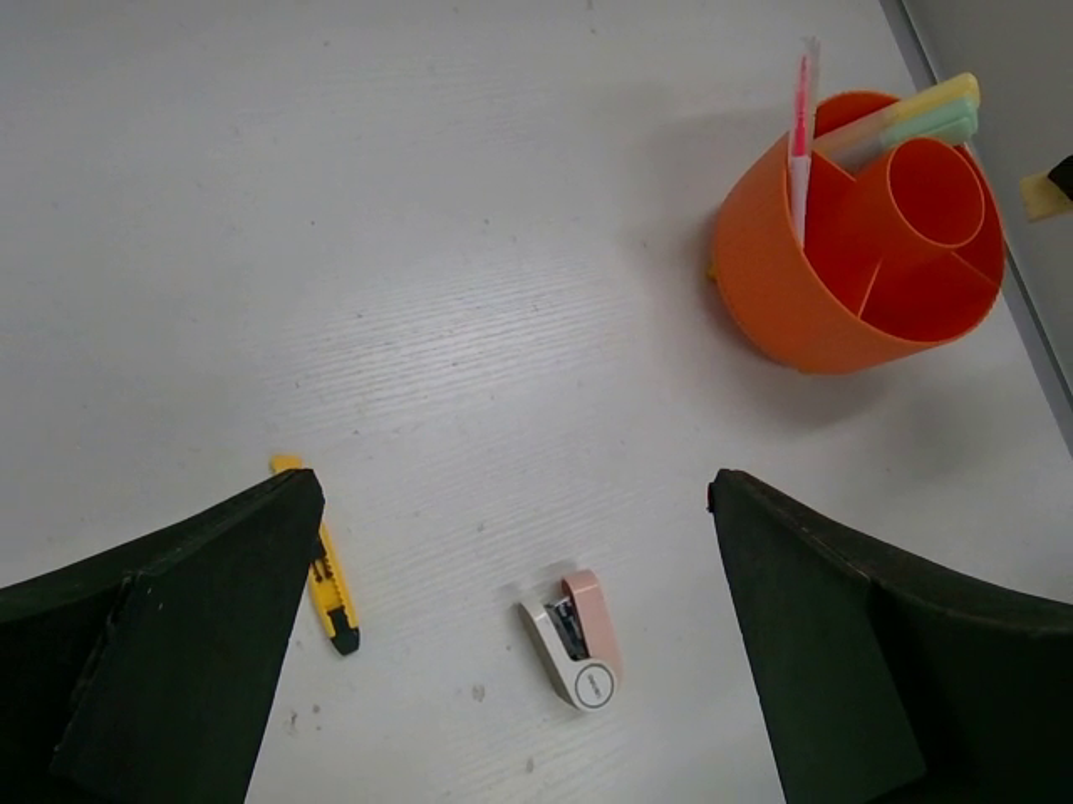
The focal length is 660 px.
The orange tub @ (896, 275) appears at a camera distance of 35.5 cm.
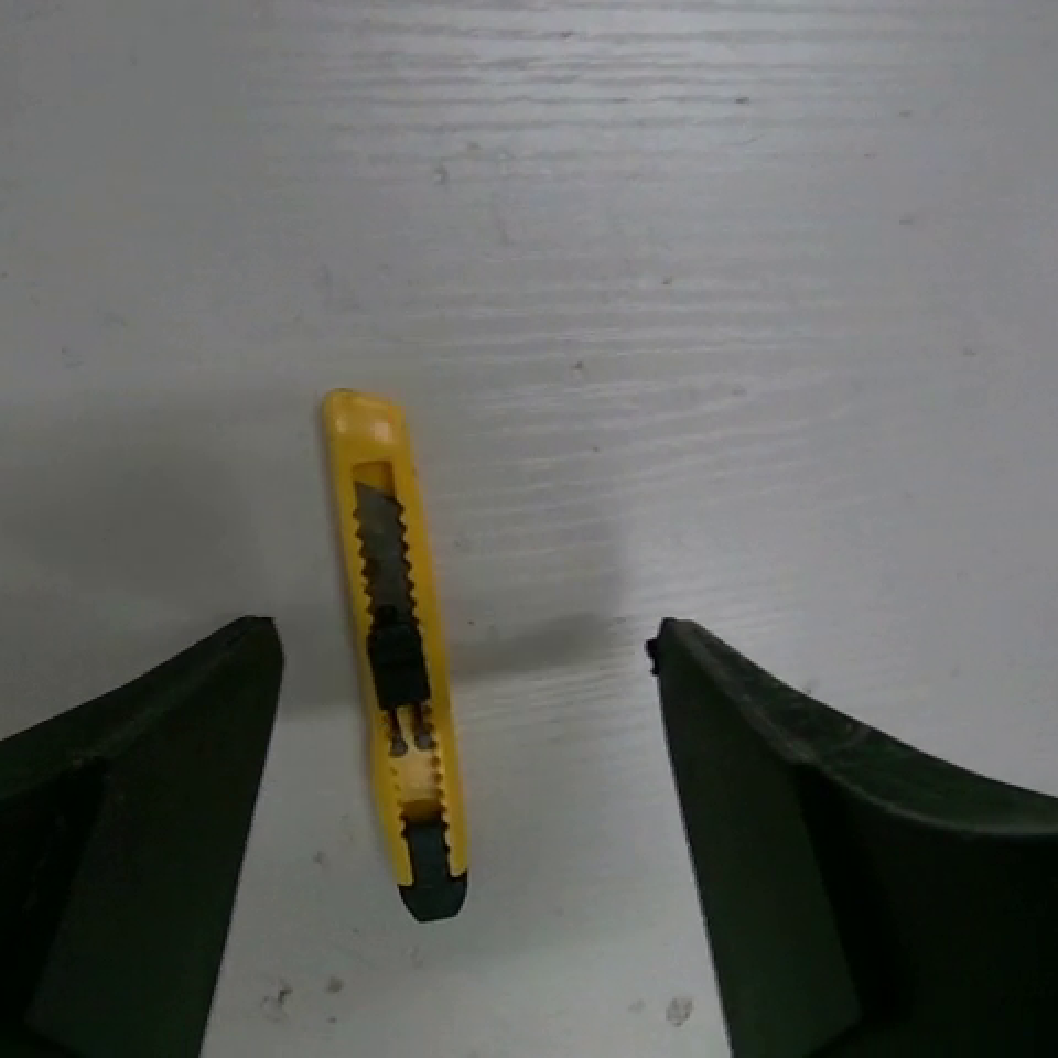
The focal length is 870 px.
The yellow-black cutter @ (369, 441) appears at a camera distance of 14.4 cm.
